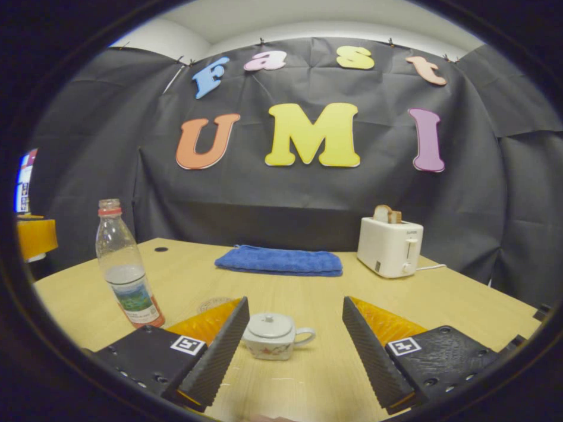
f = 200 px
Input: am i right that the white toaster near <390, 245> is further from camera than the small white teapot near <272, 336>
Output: Yes.
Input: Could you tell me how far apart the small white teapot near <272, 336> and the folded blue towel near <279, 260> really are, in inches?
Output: About 14.4 inches, straight-line.
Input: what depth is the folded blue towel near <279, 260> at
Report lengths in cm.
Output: It's roughly 52.6 centimetres from the lens.
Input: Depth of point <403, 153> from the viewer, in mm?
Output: 571 millimetres from the camera.
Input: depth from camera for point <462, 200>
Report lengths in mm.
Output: Somewhere near 509 millimetres.
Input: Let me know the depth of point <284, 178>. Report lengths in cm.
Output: Depth: 69.6 centimetres.
